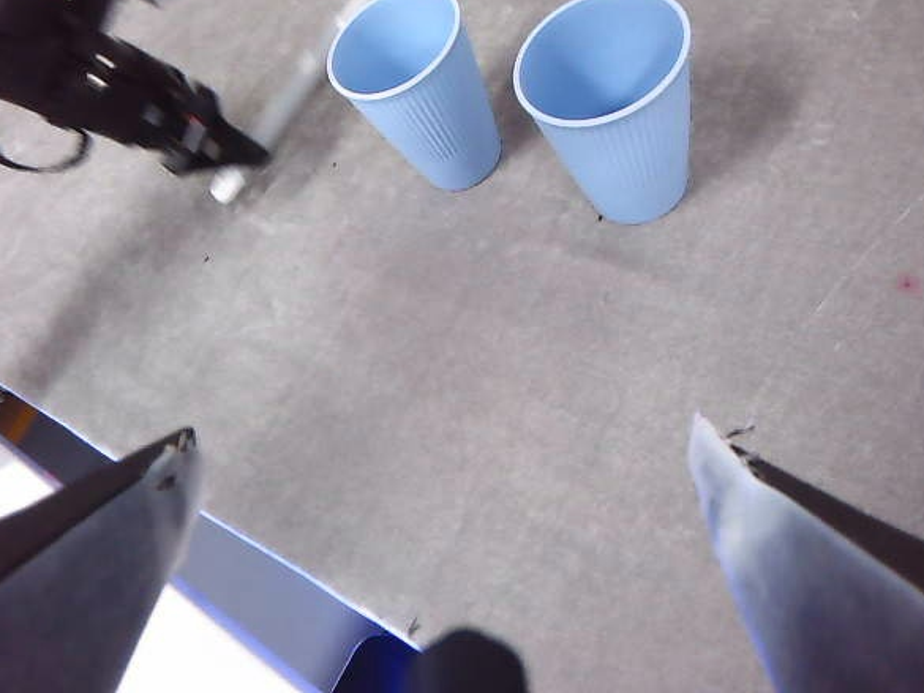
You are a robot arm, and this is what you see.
In the end effector frame, the vertical misalignment between the approach axis and the cup at (602, 84) is 0.047 m up.
In this image, the depth of the cup at (602, 84) is roughly 0.391 m.
Lining my fingers up with the cup at (602, 84) takes a sideways move of 0.082 m to the right.
